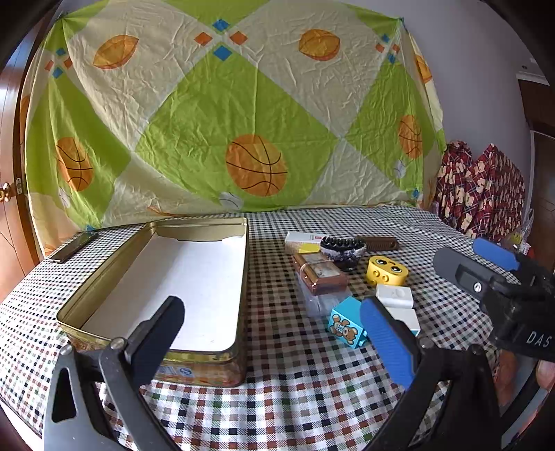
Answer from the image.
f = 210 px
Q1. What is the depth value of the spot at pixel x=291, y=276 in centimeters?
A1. 29.6 cm.

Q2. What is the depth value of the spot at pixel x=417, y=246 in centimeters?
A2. 37.5 cm.

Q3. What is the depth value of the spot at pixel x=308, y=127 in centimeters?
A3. 48.6 cm.

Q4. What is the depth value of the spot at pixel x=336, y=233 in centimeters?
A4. 43.6 cm.

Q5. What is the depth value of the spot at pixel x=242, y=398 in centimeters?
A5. 13.0 cm.

